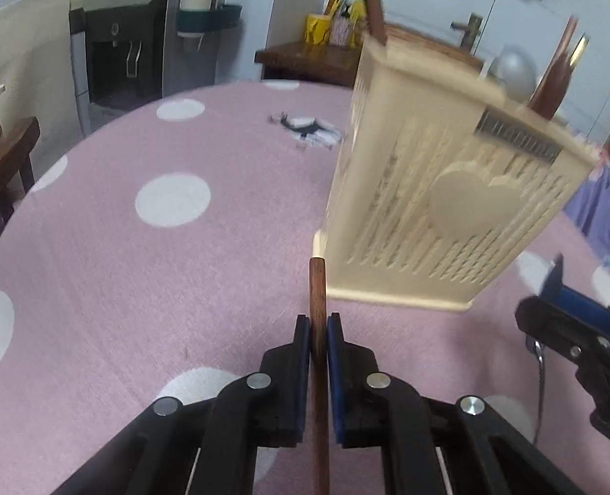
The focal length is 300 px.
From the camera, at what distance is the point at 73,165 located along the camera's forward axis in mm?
252

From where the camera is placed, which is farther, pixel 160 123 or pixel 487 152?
pixel 160 123

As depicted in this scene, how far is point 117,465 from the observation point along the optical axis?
0.046m

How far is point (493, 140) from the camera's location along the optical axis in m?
0.107

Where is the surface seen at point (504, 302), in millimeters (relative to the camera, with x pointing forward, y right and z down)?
(227, 179, 51)

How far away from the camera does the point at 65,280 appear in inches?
6.65

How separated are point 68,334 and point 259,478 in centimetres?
14.5

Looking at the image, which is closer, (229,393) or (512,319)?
(229,393)

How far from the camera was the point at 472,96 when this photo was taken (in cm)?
9.4

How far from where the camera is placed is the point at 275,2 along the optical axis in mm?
623

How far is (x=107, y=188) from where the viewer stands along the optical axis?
0.238 m

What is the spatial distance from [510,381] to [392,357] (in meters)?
0.104

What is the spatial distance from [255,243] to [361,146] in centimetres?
12.5

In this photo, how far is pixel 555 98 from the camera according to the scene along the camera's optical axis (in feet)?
0.386

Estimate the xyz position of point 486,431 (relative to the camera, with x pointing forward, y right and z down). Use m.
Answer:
(0.053, 0.043, 0.045)

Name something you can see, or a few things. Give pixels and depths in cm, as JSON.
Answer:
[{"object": "cream heart-pattern utensil holder", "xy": [441, 211], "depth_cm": 14.1}, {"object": "brown wooden chopstick", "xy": [318, 290], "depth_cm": 13.9}, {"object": "round table", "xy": [121, 285], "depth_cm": 17.9}]

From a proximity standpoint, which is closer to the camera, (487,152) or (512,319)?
(487,152)

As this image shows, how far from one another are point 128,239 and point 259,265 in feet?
0.349
